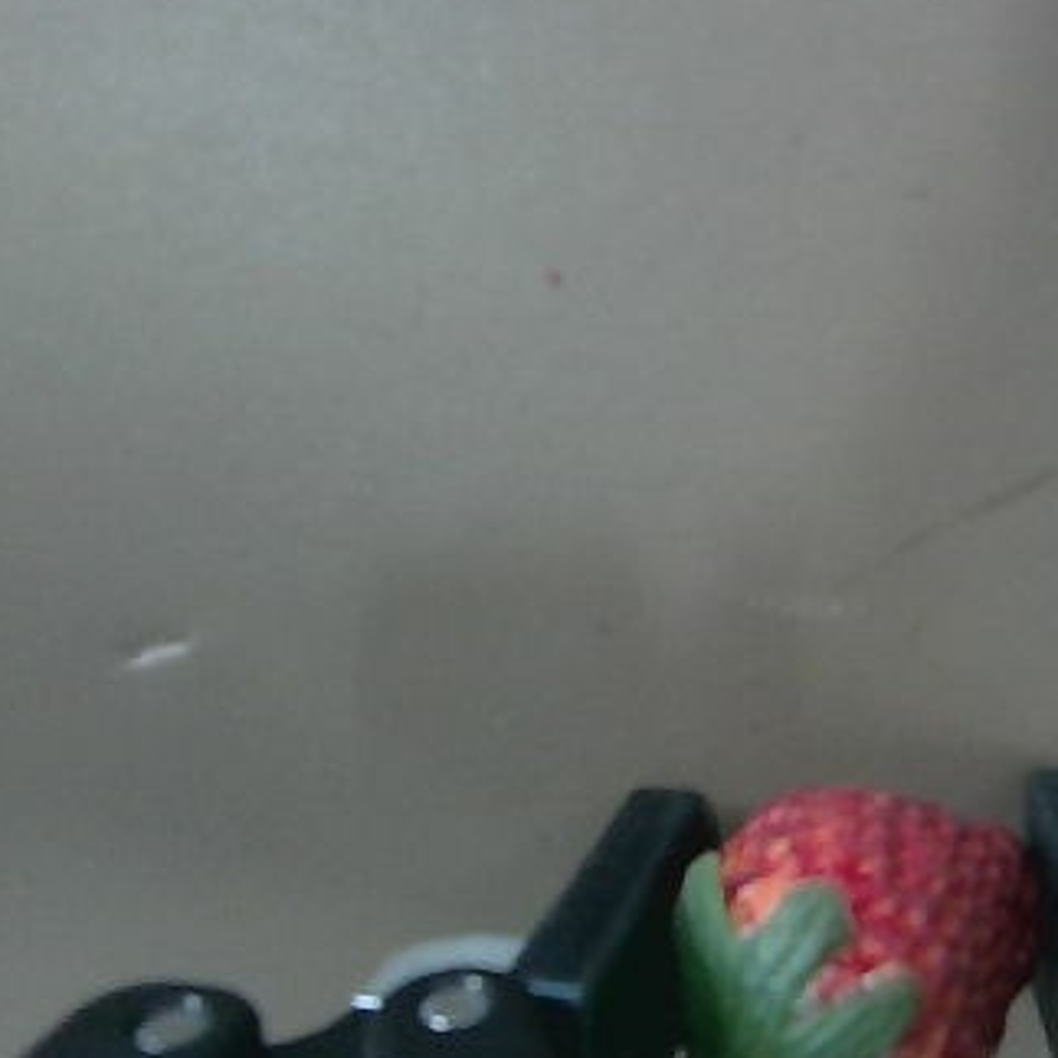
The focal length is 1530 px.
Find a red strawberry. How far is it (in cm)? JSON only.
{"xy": [859, 928], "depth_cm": 12.8}
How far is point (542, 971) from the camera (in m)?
0.115
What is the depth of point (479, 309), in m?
0.129
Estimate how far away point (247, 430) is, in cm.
13.1
